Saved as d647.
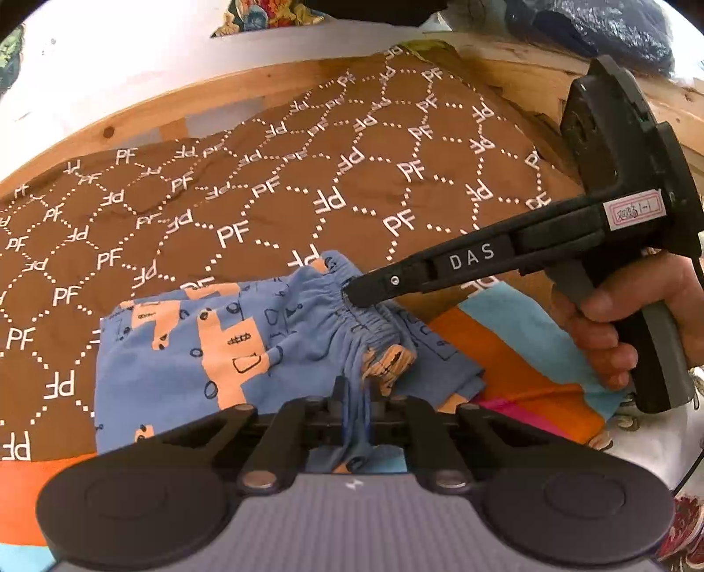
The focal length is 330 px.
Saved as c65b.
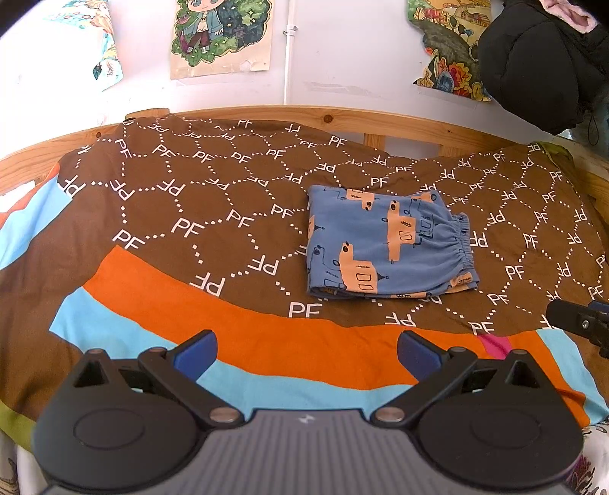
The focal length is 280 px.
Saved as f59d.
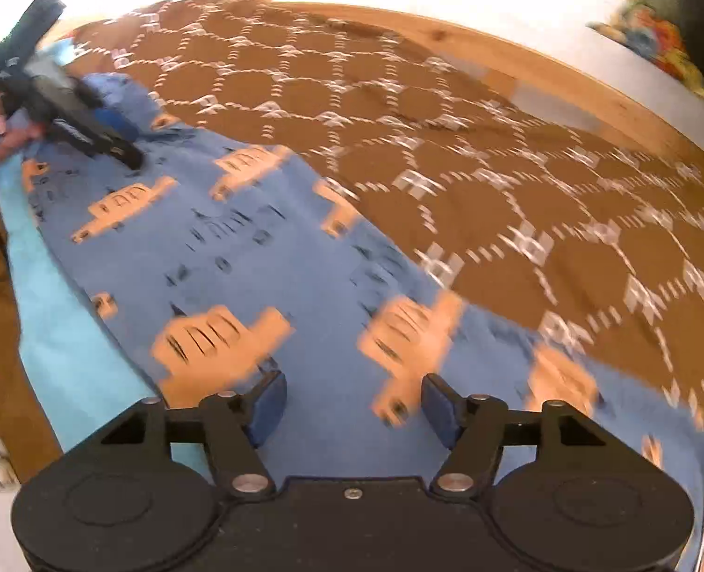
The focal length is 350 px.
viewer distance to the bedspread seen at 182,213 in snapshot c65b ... 31.6 cm.
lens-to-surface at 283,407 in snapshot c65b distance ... 18.9 cm.
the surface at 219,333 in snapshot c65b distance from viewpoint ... 23.9 cm.
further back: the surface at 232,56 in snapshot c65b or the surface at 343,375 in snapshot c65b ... The surface at 232,56 in snapshot c65b.
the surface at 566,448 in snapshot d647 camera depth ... 6.4 cm.
